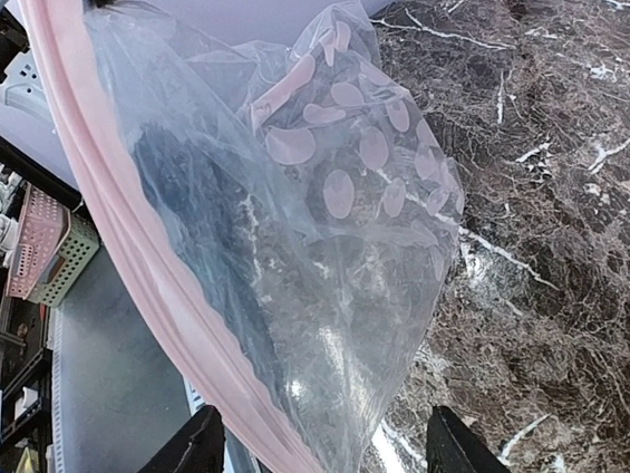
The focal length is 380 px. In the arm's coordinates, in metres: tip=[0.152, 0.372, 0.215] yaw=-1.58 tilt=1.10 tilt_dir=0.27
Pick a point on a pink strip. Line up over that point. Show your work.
Pink strip: pixel (190, 329)
Going straight down, the gripper lands at: (457, 436)
Gap right in the picture ≈ -0.018 m
Gap up in the picture ≈ 0.020 m
Picture right, in the arm's axes = (cos(yaw), sin(yaw)) = (cos(-1.58), sin(-1.58)) = (-0.009, -1.000)
Picture up, in the arm's axes = (-sin(yaw), cos(yaw)) = (1.000, -0.009)
Move = gap right × picture right + gap up × picture up = -0.018 × (-0.009, -1.000) + 0.020 × (1.000, -0.009) = (0.020, 0.018) m
Goal = tip + move = (0.152, 0.372) + (0.020, 0.018) = (0.172, 0.390) m
Length of the move = √(0.020² + 0.018²) = 0.027 m
Lined up to begin with (within 0.02 m)? 0.027 ≥ 0.02, so no
